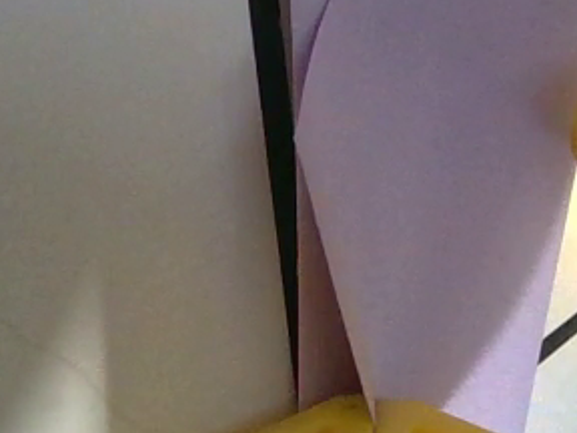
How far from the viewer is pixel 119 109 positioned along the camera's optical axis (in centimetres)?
7.1

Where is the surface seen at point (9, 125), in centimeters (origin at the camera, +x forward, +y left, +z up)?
(6.5, 2.2, 0.7)

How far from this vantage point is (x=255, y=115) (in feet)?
0.27

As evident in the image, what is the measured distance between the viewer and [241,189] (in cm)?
8.2

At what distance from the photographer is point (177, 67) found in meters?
0.07

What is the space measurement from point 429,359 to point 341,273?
0.067 ft

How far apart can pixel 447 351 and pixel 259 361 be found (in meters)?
0.03

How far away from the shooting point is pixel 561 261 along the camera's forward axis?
13.0 centimetres

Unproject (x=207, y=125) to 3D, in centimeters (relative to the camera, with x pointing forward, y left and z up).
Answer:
(7.7, 0.8, 0.9)

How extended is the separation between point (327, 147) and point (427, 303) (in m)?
0.03

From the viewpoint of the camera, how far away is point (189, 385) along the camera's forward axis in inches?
3.23

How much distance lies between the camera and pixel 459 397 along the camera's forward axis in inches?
4.25

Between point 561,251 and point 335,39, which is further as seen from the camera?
point 561,251

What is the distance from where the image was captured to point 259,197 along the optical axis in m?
0.08

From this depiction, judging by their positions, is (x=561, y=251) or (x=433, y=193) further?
(x=561, y=251)

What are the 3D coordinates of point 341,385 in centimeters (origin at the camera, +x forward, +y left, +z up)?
(9.6, -0.6, -2.0)

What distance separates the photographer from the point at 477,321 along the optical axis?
0.11 metres

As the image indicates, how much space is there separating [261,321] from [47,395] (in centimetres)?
2.4

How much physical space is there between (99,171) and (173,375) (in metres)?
0.02

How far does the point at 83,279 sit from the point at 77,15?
2.3 cm
